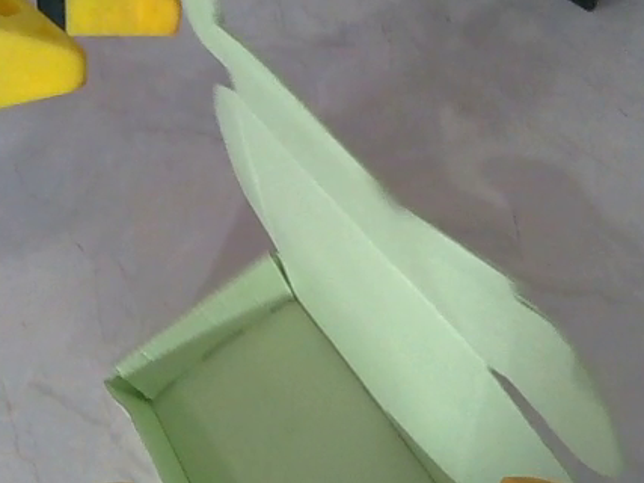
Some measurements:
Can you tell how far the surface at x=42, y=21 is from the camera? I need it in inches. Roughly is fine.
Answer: 8 in
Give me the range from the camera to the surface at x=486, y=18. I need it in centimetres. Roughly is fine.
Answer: 42 cm
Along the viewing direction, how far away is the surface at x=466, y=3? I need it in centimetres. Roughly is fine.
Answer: 43 cm
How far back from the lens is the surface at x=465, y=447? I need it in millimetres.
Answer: 195 mm
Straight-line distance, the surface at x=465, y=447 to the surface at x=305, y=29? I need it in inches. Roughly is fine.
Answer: 14 in
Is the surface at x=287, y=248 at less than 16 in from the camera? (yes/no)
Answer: yes
